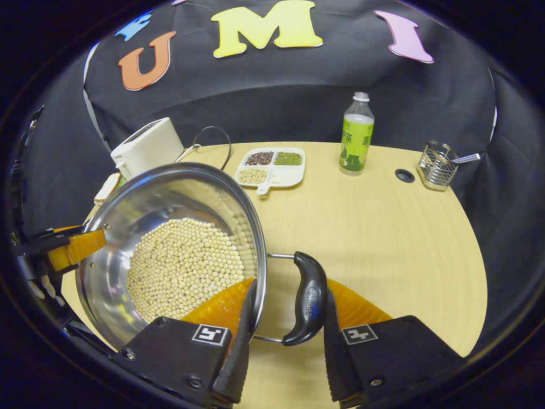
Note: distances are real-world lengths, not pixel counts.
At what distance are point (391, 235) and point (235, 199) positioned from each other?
279 millimetres

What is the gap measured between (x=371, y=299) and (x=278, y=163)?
14.94 inches

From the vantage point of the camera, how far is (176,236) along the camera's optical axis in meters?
0.23

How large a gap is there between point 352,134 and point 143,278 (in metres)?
0.45

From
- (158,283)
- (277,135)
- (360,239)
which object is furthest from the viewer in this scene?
(277,135)

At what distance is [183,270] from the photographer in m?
0.19

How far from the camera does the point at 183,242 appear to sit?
0.715ft

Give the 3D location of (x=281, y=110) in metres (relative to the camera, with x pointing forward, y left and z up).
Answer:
(0.553, -0.025, 0.357)

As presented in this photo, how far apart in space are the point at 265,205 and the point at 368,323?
0.33 meters

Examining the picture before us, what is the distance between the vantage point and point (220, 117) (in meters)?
0.58

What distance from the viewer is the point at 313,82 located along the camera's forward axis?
456 mm

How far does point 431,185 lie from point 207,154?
63.7 cm

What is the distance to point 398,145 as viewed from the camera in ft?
1.82

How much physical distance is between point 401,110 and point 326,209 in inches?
19.95

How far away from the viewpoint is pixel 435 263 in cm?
21.8

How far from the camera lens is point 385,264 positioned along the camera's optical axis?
0.806 feet

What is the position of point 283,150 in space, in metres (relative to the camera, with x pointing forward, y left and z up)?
(0.477, -0.028, 0.162)

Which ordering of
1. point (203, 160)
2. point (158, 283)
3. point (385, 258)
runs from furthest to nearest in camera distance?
point (203, 160)
point (385, 258)
point (158, 283)

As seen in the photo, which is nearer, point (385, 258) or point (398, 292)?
point (398, 292)

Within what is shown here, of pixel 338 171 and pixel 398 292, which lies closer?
pixel 398 292

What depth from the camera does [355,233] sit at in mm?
302

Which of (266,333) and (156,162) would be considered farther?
(156,162)

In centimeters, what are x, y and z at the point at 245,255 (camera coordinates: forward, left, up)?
(18.2, 2.8, -5.9)
